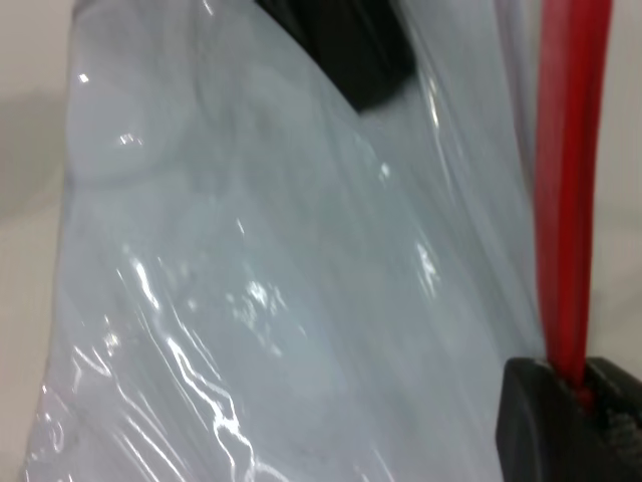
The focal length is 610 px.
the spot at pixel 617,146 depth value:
24.3 cm
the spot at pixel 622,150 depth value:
24.1 cm
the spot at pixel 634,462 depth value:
9.3 cm
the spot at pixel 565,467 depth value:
9.5 cm
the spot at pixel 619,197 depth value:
23.2 cm
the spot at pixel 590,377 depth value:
11.9 cm
